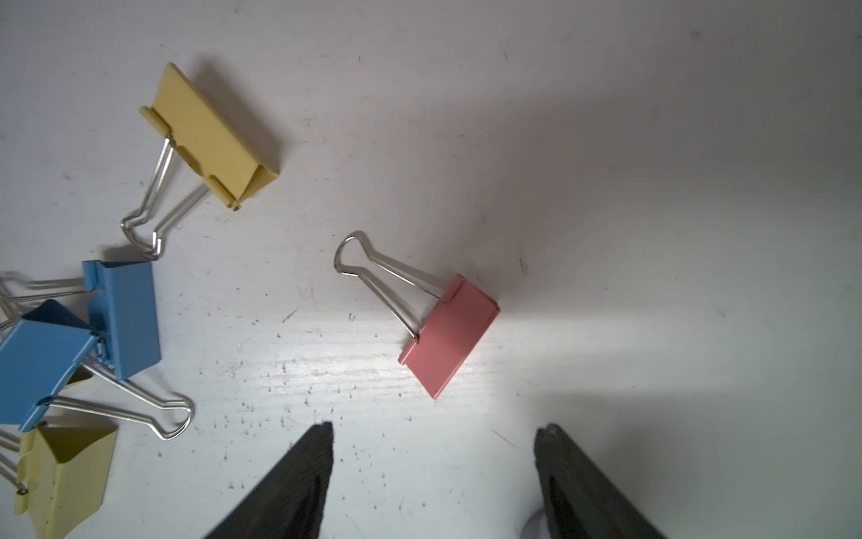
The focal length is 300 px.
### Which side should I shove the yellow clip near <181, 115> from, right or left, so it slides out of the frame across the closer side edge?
right

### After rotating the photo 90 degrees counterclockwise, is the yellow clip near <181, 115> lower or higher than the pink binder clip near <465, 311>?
lower

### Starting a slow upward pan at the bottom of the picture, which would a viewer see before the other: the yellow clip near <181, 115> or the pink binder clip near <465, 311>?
the pink binder clip

